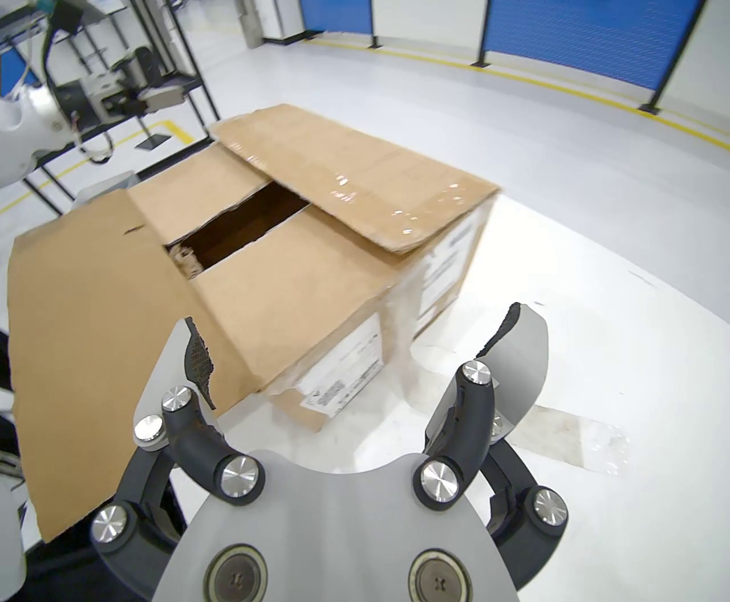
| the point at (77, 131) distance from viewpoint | 33.3 centimeters. |
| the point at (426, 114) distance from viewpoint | 206.0 centimeters. |
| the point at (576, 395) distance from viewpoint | 26.6 centimeters. |
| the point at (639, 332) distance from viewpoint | 29.1 centimeters. |
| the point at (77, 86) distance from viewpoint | 31.1 centimeters. |
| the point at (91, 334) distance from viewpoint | 19.2 centimeters. |
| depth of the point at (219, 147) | 33.2 centimeters. |
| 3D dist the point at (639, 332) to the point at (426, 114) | 227.9 centimeters. |
